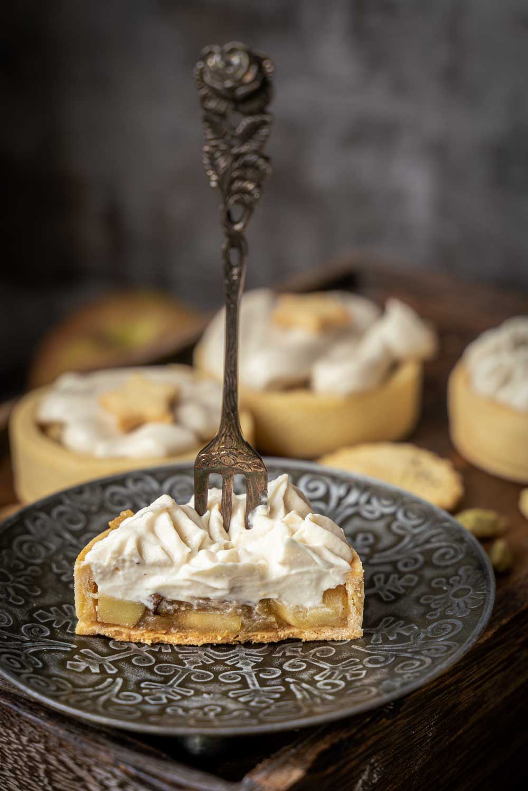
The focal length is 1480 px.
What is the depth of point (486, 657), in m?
0.436
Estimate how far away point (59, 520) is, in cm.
44.5
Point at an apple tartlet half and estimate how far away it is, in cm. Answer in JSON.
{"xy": [222, 575], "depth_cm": 39.3}
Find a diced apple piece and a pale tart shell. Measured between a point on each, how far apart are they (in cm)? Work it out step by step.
Diced apple piece: pixel (316, 613), depth ≈ 39.9 cm
Pale tart shell: pixel (202, 638), depth ≈ 40.1 cm
Offset in the image plane ≈ 3.2 cm
Depth offset = 40.1 - 39.9 = 0.2 cm
Straight-line distance = √(offset in the image plane² + depth offset²) = √(3.2² + 0.2²) = 3.2 cm
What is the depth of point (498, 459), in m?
0.574
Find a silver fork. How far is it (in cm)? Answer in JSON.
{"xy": [242, 192], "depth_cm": 40.3}
